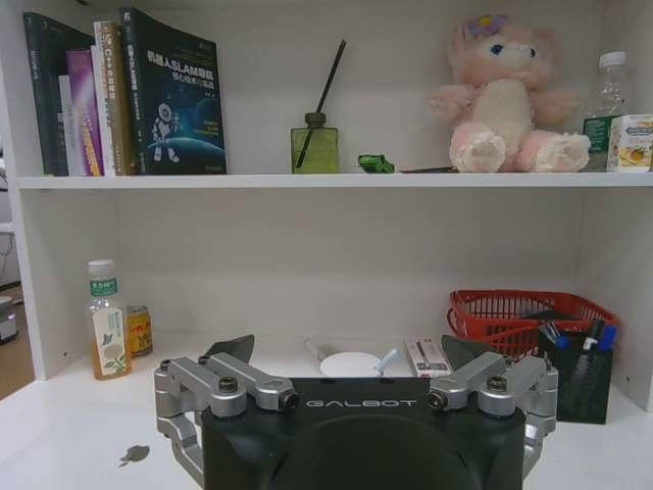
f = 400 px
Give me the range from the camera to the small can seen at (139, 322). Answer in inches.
30.0 in

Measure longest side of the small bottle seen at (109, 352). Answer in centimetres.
20.5 cm

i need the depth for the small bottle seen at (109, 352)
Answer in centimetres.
67.8 cm

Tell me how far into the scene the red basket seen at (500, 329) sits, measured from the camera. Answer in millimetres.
646 mm

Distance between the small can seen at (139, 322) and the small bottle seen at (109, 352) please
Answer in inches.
3.6 in

